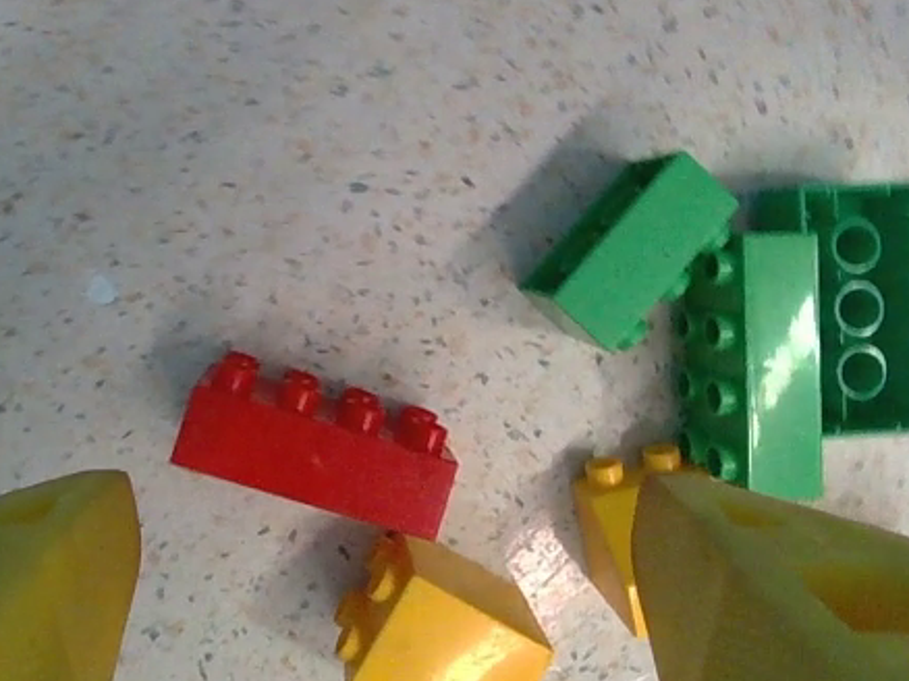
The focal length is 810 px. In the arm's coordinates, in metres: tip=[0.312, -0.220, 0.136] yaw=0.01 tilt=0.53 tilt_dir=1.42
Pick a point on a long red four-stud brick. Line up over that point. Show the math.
Long red four-stud brick: pixel (312, 447)
Spot straight below the gripper: (342, 378)
Offset right in the image ~ -0.007 m
Offset up in the image ~ -0.012 m
Image right, in the arm's axes = (cos(yaw), sin(yaw)) = (cos(0.01), sin(0.01)) = (1.000, 0.010)
Image up, in the arm's axes = (-sin(yaw), cos(yaw)) = (-0.010, 1.000)
Move = offset right * image right + offset up * image up = -0.007 * (1.000, 0.010) + (-0.012) * (-0.010, 1.000) = (-0.007, -0.012) m
New position = tip + move = (0.312, -0.220) + (-0.007, -0.012) = (0.305, -0.232) m
Distance to move = sqrt((-0.007)**2 + (-0.012)**2) = 0.014 m
Lined up to begin with (within 0.02 m)? 0.014 < 0.02, so yes
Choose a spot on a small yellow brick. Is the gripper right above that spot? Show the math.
Small yellow brick: pixel (447, 638)
Spot straight below the gripper: (342, 378)
Offset right in the image ~ 0.023 m
Offset up in the image ~ -0.056 m
Image right, in the arm's axes = (cos(yaw), sin(yaw)) = (cos(0.01), sin(0.01)) = (1.000, 0.010)
Image up, in the arm's axes = (-sin(yaw), cos(yaw)) = (-0.010, 1.000)
Move = offset right * image right + offset up * image up = 0.023 * (1.000, 0.010) + (-0.056) * (-0.010, 1.000) = (0.024, -0.056) m
New position = tip + move = (0.312, -0.220) + (0.024, -0.056) = (0.336, -0.276) m
Distance to move = sqrt(0.024**2 + (-0.056)**2) = 0.061 m
Lined up (within 0.02 m)? 0.061 >= 0.02, so no
